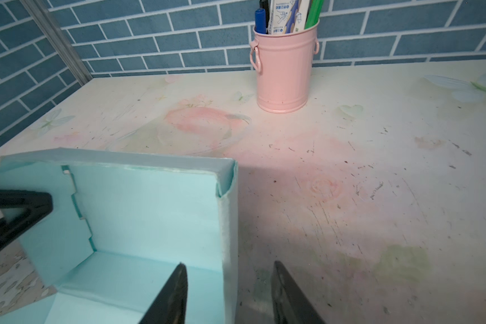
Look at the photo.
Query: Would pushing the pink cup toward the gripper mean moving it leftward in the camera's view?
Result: Yes.
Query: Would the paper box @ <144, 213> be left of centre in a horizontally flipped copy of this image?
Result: No.
